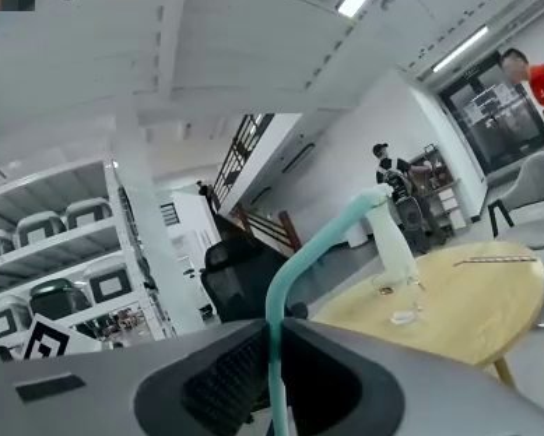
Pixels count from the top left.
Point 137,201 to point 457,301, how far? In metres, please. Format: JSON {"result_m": 1.92}
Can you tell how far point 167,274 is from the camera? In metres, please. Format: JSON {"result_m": 1.49}
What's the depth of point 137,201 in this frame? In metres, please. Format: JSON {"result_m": 1.55}
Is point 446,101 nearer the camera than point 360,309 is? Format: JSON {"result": false}
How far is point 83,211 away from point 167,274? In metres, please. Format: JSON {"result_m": 0.74}
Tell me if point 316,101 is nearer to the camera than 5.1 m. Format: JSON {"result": true}
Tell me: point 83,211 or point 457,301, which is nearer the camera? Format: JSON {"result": "point 457,301"}
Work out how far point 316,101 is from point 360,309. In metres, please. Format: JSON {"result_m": 3.32}
